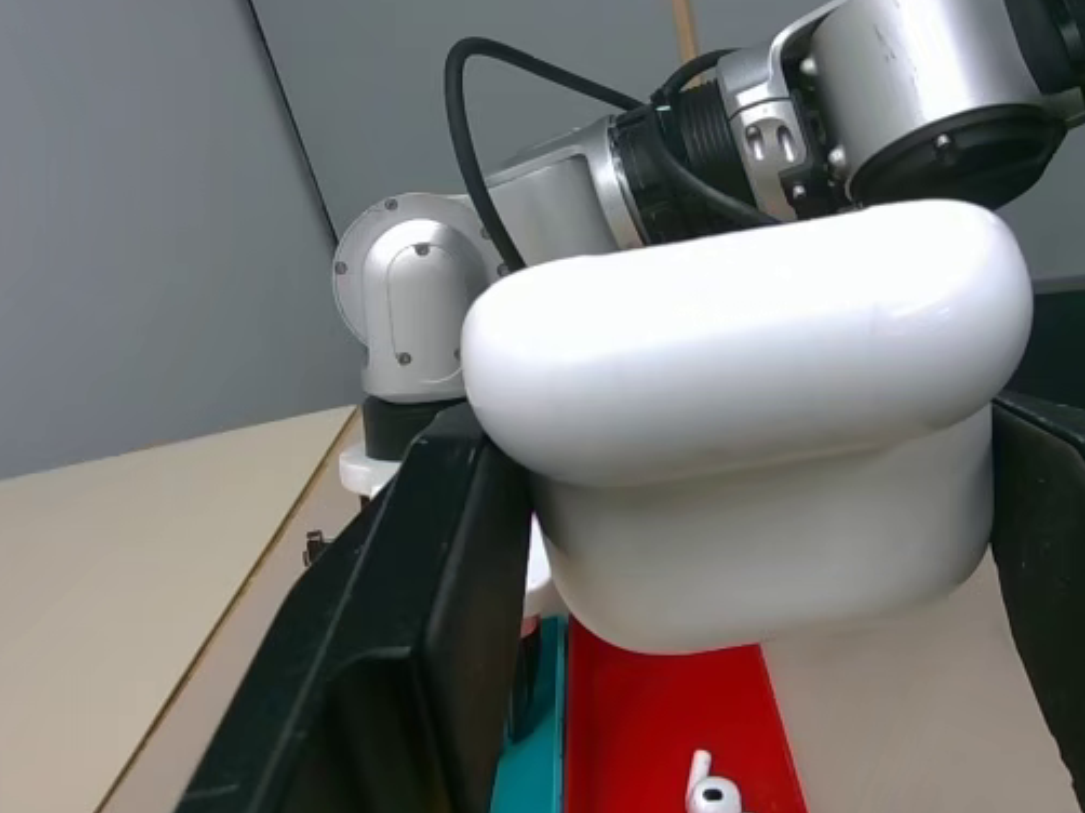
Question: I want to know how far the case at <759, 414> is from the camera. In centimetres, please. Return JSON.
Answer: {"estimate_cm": 7.5}

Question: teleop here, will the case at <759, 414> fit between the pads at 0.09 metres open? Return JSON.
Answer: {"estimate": true}

